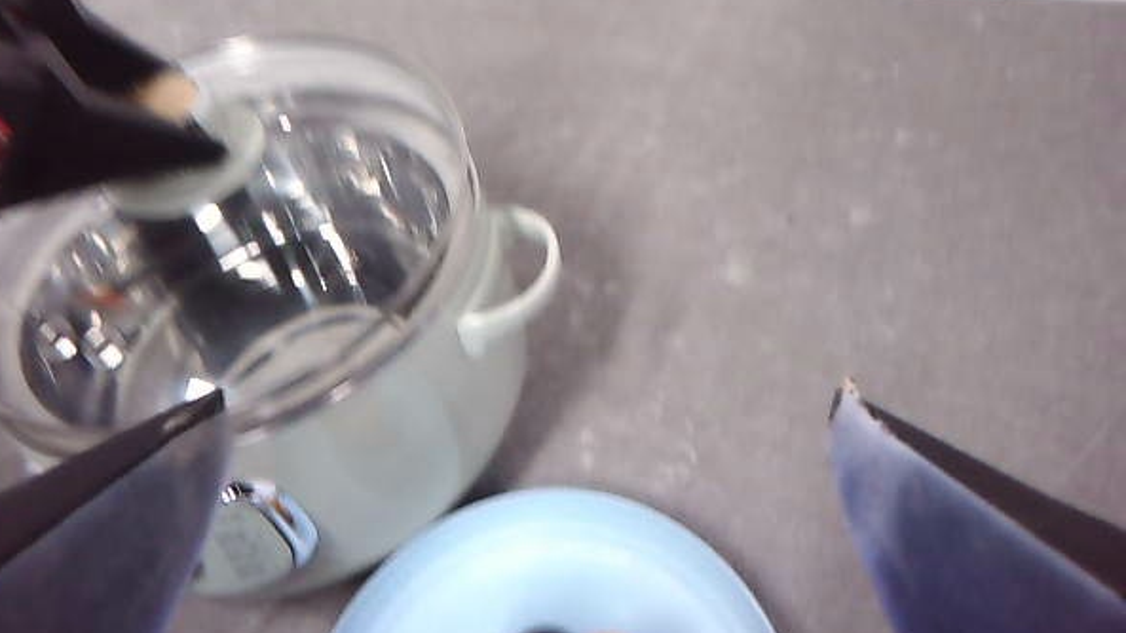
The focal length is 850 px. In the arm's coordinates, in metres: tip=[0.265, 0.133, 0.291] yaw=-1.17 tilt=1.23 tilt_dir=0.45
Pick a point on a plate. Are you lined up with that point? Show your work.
Plate: pixel (580, 563)
Going straight down, the gripper lands: below the image
Gap right in the image ≈ -0.007 m
Gap up in the image ≈ 0.120 m
Image right, in the arm's axes = (cos(yaw), sin(yaw)) = (cos(-1.17), sin(-1.17)) = (0.390, -0.921)
Image up, in the arm's axes = (-sin(yaw), cos(yaw)) = (0.921, 0.390)
Move = gap right * image right + gap up * image up = -0.007 * (0.390, -0.921) + 0.120 * (0.921, 0.390) = (0.108, 0.053) m
New position = tip + move = (0.265, 0.133) + (0.108, 0.053) = (0.373, 0.186) m
Length of the move = sqrt(0.108^2 + 0.053^2) = 0.120 m
Lined up (within 0.02 m)? 0.120 >= 0.02, so no
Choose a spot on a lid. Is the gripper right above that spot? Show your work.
Lid: pixel (272, 272)
Going straight down, the gripper lands: below the image
Gap right in the image ≈ -0.176 m
Gap up in the image ≈ 0.280 m
Image right, in the arm's axes = (cos(yaw), sin(yaw)) = (cos(-1.17), sin(-1.17)) = (0.390, -0.921)
Image up, in the arm's axes = (-sin(yaw), cos(yaw)) = (0.921, 0.390)
Move = gap right * image right + gap up * image up = -0.176 * (0.390, -0.921) + 0.280 * (0.921, 0.390) = (0.189, 0.271) m
New position = tip + move = (0.265, 0.133) + (0.189, 0.271) = (0.454, 0.404) m
Length of the move = sqrt(0.189^2 + 0.271^2) = 0.330 m
Lined up (within 0.02 m)? 0.330 >= 0.02, so no
